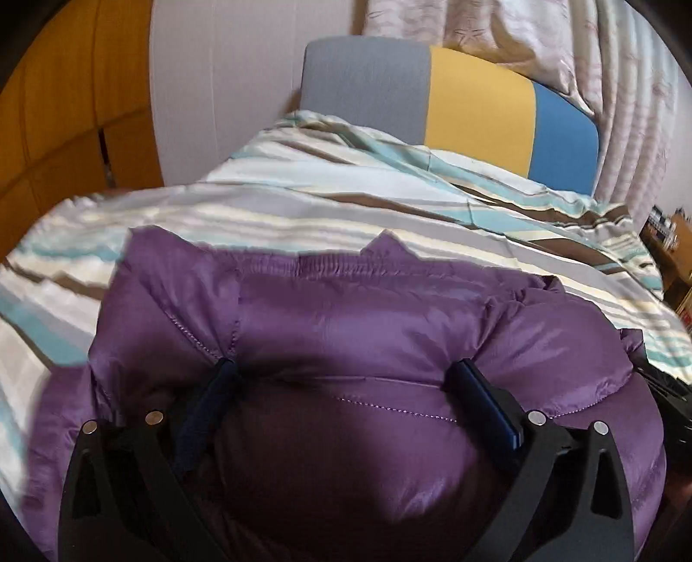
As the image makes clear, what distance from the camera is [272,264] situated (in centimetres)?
14.4

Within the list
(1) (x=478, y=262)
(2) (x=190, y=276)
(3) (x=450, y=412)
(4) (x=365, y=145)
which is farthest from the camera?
(4) (x=365, y=145)

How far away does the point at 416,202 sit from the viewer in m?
0.36

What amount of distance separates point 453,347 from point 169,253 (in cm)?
14.4

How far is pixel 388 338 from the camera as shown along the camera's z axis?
0.337ft

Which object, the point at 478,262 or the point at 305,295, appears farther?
the point at 478,262

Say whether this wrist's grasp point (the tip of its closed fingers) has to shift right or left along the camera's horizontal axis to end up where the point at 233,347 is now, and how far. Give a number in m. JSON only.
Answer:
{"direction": "left", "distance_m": 0.048}

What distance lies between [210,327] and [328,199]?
244mm

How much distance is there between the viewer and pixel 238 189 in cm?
29.5

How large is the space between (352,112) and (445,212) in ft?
1.65

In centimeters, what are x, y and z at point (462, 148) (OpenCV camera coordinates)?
(34.5, -41.7, 65.9)

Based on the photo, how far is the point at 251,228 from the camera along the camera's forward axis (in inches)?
9.54

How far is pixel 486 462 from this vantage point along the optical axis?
6.9 centimetres

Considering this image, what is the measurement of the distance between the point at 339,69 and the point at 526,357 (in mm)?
826

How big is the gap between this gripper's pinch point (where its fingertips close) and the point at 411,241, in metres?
0.15

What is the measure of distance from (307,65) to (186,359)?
841 millimetres

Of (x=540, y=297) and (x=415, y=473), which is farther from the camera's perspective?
(x=540, y=297)

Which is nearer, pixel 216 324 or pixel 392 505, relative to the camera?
pixel 392 505

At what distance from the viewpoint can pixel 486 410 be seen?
7.6 cm

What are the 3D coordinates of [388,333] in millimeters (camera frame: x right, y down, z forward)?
(17, 18, 103)

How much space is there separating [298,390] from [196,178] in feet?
4.83

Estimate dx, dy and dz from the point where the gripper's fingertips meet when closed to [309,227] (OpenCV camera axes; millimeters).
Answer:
(-35, -94, 121)

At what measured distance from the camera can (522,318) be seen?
0.12 metres

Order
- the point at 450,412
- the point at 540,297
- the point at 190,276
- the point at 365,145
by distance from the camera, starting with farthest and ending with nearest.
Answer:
the point at 365,145 > the point at 540,297 > the point at 190,276 > the point at 450,412

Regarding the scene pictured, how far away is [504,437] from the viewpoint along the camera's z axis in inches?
2.48

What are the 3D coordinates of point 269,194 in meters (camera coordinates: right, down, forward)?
(-0.090, -0.111, 0.292)

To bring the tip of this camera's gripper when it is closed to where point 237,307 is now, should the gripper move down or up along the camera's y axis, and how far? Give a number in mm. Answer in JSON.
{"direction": "up", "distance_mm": 27}
